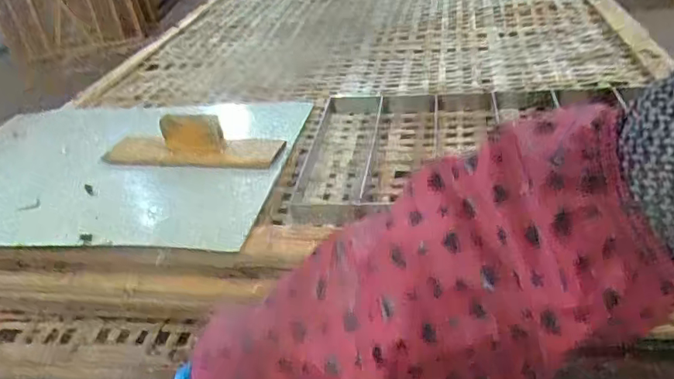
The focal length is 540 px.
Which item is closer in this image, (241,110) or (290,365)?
(290,365)

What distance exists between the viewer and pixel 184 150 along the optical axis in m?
0.539

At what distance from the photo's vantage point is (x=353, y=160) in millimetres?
527

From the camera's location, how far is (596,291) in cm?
21.7

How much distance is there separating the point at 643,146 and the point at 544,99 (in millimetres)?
367

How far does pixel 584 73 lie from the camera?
637mm

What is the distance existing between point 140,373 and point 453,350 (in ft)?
0.945

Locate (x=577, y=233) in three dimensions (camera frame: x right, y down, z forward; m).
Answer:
(0.099, 0.018, 0.222)

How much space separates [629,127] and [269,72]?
2.035 feet

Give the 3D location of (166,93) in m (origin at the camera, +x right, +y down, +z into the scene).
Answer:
(-0.239, -0.135, 0.756)

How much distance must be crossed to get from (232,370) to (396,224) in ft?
0.374

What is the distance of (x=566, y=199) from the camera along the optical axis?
22.5 cm

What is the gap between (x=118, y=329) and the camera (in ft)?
1.639

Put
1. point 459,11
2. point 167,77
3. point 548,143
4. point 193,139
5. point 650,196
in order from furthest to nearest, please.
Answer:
point 459,11, point 167,77, point 193,139, point 548,143, point 650,196

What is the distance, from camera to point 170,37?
0.963m

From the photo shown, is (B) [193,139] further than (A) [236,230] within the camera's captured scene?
Yes

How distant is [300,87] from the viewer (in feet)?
2.351

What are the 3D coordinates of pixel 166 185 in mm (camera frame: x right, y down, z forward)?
(-158, -4, 496)

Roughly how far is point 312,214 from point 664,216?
276 millimetres

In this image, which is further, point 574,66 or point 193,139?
point 574,66

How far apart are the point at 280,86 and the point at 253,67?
0.123 meters

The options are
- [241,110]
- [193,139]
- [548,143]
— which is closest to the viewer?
[548,143]

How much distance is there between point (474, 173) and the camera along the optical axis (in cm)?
27.0
